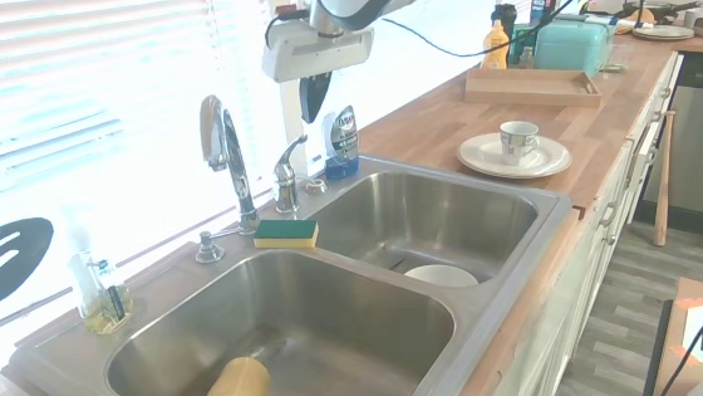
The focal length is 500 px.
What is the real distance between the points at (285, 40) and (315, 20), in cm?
5.3
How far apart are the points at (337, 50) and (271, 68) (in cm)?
12.1
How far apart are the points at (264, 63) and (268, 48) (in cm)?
2.4
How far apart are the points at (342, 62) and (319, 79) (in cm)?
4.6
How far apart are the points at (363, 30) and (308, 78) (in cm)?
11.5
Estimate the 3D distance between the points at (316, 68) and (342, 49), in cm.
5.3
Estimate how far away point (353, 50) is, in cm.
80.5
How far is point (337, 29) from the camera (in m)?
0.718
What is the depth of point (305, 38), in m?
0.719
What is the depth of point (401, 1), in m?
0.631
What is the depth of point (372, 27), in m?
0.789
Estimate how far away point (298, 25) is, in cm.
71.3
